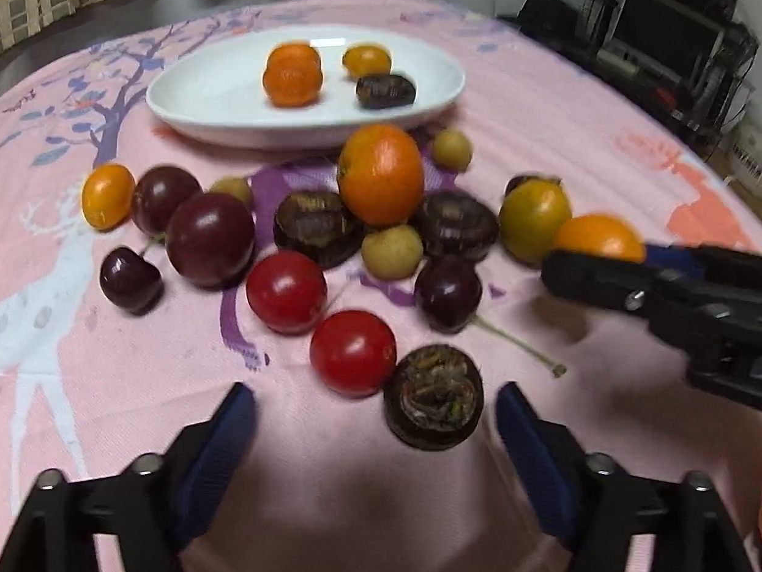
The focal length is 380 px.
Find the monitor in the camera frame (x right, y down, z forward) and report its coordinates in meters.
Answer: (0.993, -0.985, 0.852)
